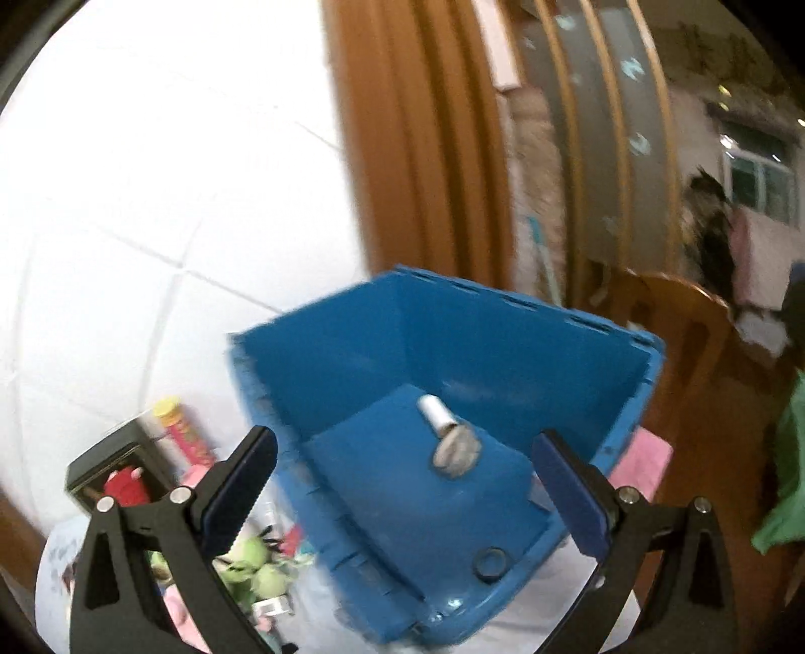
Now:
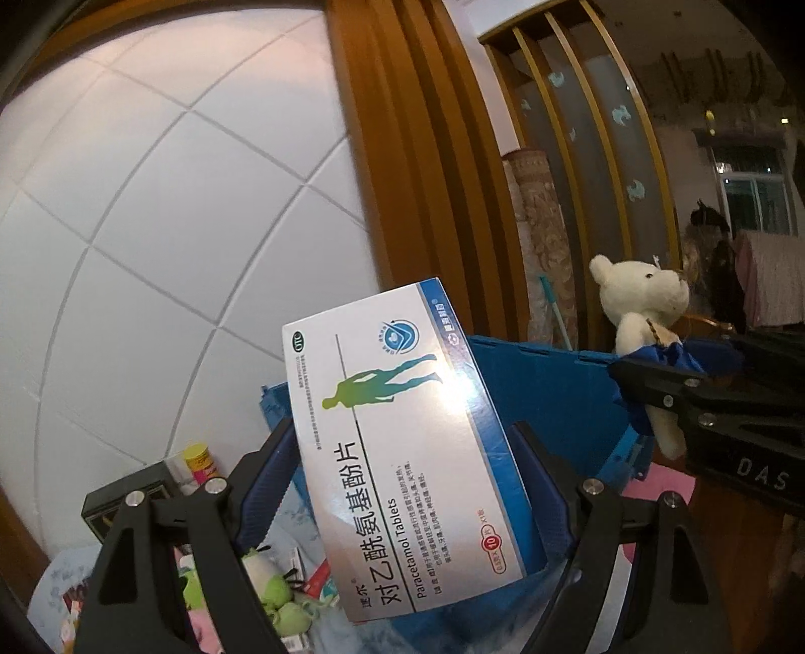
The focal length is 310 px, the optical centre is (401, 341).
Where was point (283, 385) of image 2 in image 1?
[252, 331]
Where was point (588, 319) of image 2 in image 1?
[577, 264]
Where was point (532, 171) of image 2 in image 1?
[530, 110]
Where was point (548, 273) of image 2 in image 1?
[538, 214]
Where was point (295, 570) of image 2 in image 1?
[270, 527]
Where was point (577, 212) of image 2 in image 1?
[574, 156]
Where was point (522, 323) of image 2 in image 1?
[507, 264]
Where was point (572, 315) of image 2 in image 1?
[560, 259]
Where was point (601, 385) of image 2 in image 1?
[594, 350]
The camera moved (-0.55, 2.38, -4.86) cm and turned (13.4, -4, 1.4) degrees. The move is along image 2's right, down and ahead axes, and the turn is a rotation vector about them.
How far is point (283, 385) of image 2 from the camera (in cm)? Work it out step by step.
Same point in image 1: (252, 331)
Lens distortion: too large to triangulate
Depth by eye: about 57.7 cm
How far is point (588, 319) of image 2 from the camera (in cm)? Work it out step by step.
Same point in image 1: (577, 264)
Lens distortion: too large to triangulate
Depth by eye: about 118.3 cm
